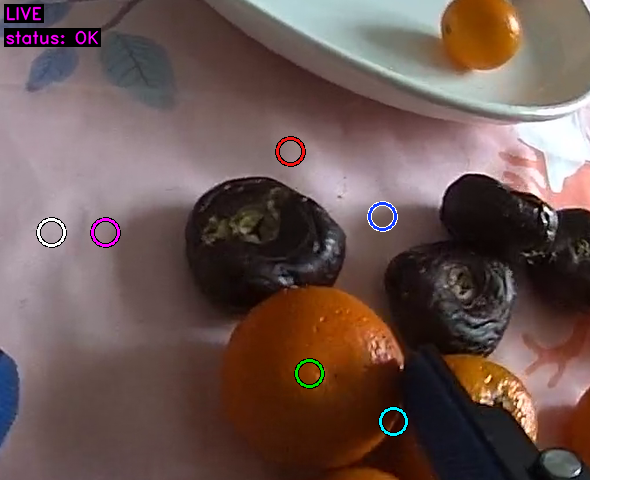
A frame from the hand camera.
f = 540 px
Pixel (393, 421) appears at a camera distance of 12.2 centimetres.
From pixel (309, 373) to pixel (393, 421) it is 2.6 centimetres.
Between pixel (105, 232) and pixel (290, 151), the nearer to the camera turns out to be pixel (105, 232).
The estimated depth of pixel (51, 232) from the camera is 14.9 centimetres.
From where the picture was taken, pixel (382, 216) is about 18.6 centimetres away.
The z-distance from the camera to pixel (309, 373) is 11.5 centimetres.
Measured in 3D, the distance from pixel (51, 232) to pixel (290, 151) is 8.6 centimetres.
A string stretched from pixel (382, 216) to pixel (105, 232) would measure 9.3 centimetres.
